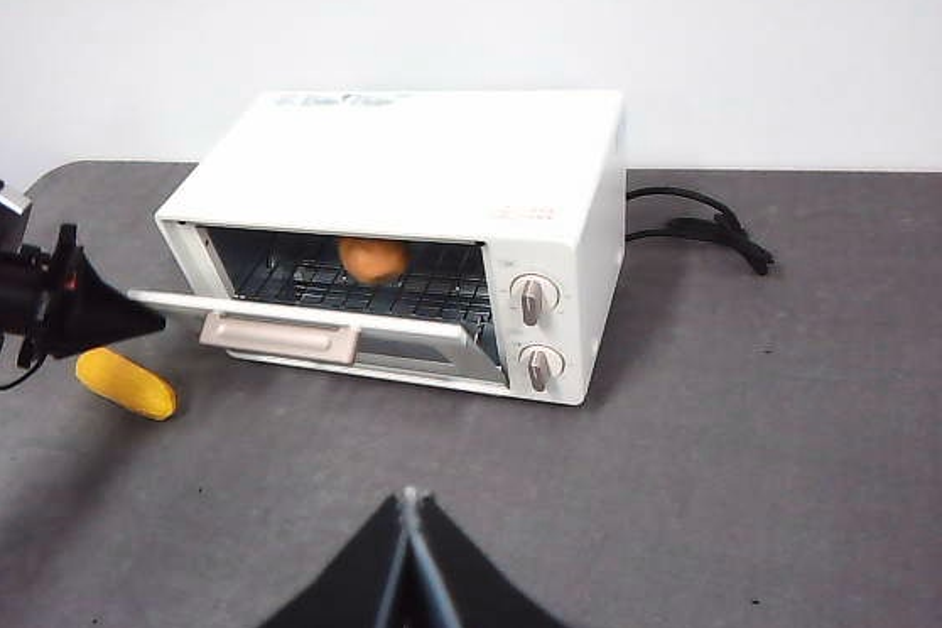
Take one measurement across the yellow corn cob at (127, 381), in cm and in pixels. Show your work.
Physical size: about 4.1 cm
Edge pixels: (116, 402), (137, 365)
Size in pixels = sqrt((137 - 116)^2 + (402 - 365)^2) = 43 px
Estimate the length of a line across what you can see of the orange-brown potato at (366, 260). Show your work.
Physical size: about 5.6 cm
Edge pixels: (342, 259), (408, 263)
Size in pixels = sqrt((408 - 342)^2 + (263 - 259)^2) = 66 px
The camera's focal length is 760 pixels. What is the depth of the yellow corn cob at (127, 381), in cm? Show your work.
Distance from the camera = focal length * physical size / size in pixels = 760 * 4.1 / 43 = 72.5 cm
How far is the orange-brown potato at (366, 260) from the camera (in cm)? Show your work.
Distance from the camera = focal length * physical size / size in pixels = 760 * 5.6 / 66 = 64.5 cm
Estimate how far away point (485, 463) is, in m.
0.661
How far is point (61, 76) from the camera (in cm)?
106.4
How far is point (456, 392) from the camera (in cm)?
72.2
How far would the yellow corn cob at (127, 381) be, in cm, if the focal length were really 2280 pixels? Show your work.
Distance from the camera = focal length * physical size / size in pixels = 2280 * 4.1 / 43 = 217.4 cm
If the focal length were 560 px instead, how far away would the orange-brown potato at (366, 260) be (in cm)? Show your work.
Distance from the camera = focal length * physical size / size in pixels = 560 * 5.6 / 66 = 47.5 cm
